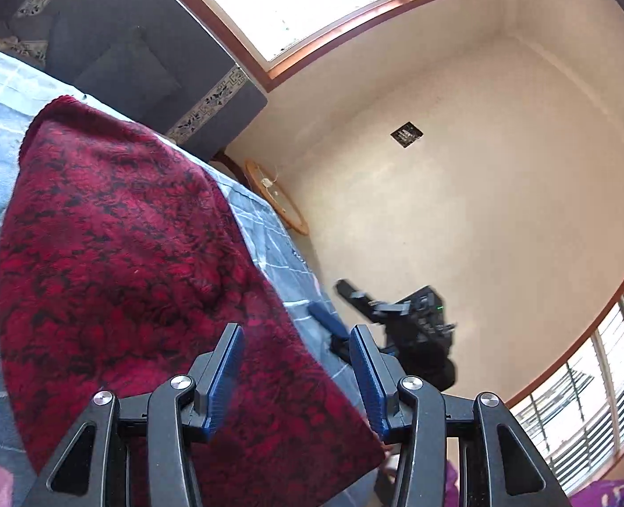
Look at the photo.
Compute the norm of the vector from point (350, 34) to point (508, 394). Measure in metres. No need to be exact.

2.5

Could you tell me how far apart point (333, 203) and point (257, 239) really are? Measure in metres. No need to be exact.

1.4

Does point (257, 239) appear deeper in the image than point (350, 34)?

no

distance camera point (396, 70)
Measure in metres. No need to be exact.

1.7

